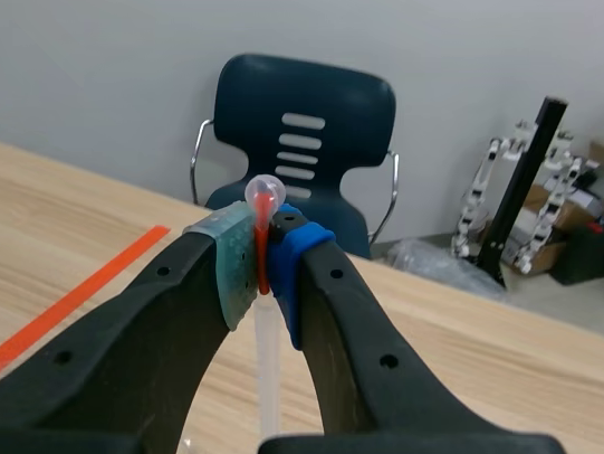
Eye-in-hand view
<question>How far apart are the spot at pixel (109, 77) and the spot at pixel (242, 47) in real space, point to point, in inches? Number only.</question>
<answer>13.4</answer>
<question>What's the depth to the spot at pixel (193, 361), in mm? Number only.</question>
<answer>95</answer>
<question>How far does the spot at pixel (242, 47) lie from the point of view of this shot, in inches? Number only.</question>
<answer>44.3</answer>
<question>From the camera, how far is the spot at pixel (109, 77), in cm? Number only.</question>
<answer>106.9</answer>
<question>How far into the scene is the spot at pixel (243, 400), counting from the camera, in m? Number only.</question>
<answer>0.344</answer>
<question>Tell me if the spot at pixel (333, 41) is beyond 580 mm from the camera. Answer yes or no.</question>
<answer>yes</answer>
